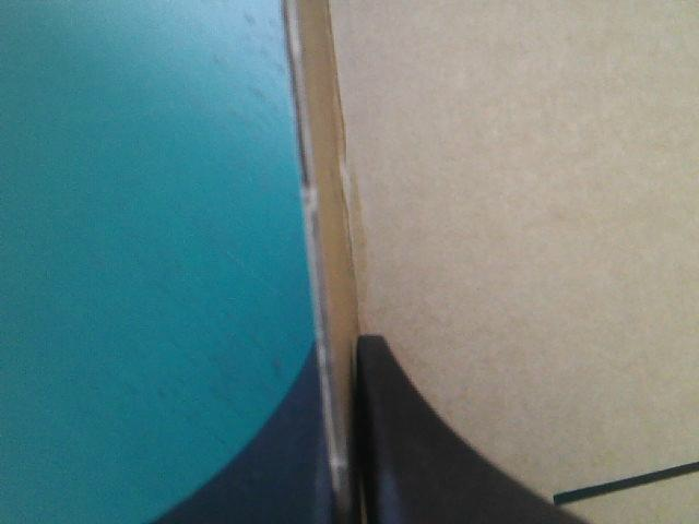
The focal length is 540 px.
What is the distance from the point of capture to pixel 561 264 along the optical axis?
0.763ft

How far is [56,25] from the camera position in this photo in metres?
0.333

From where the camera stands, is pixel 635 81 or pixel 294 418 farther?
pixel 635 81

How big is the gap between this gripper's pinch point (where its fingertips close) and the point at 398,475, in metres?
0.052

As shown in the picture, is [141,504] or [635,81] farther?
[141,504]

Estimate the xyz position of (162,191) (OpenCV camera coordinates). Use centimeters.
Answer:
(-10.4, -2.5, 30.9)

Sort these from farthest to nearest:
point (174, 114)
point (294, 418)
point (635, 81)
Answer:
point (174, 114), point (635, 81), point (294, 418)

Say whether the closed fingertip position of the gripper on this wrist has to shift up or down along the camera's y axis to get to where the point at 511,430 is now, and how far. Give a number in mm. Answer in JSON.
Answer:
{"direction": "down", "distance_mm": 56}

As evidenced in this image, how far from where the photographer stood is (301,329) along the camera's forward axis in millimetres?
281

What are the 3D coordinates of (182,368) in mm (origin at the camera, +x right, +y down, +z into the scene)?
(-92, 76, 308)

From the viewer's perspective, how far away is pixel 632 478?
0.225 meters

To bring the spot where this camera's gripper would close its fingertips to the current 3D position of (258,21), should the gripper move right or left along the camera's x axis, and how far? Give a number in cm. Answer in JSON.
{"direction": "left", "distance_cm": 4.7}

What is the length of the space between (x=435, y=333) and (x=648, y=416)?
0.091 m

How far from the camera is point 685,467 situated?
8.59 inches

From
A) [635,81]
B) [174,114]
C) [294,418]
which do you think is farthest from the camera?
[174,114]

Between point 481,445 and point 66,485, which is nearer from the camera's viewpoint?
point 481,445

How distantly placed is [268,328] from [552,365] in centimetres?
14.1

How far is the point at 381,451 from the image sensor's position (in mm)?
77

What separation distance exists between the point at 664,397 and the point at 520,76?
14.5 centimetres

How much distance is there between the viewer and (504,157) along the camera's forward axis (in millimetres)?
239

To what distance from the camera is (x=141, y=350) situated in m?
0.317

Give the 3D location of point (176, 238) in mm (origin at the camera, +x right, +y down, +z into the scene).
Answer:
(-95, 2, 306)

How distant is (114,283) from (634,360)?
0.275 meters

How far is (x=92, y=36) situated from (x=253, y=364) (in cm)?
21.6

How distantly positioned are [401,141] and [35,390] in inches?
11.12

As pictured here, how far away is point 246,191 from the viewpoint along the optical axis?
0.290 metres

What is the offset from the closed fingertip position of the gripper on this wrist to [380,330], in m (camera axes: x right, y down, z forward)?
(0.016, 0.015, 0.142)
